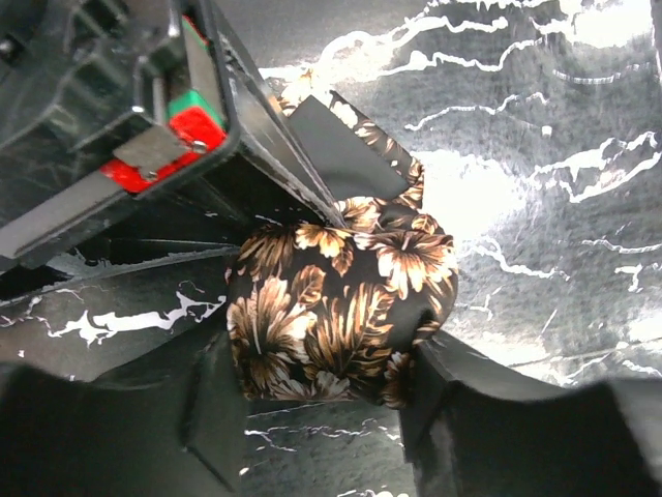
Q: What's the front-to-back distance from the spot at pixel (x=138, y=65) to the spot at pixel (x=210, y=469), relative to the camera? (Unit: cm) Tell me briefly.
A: Estimated 2.2 centimeters.
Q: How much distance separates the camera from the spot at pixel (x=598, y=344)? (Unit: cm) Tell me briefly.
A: 16.4 centimeters or so.
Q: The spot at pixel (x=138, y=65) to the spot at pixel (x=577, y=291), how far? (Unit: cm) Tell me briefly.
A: approx 17.2 centimeters
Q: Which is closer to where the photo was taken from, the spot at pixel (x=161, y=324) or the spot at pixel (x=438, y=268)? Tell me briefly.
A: Closer: the spot at pixel (x=438, y=268)
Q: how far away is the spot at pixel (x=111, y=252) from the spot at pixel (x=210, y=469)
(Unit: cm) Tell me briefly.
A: 6.4 centimeters
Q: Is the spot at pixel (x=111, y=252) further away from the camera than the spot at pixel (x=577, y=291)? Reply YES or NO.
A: NO
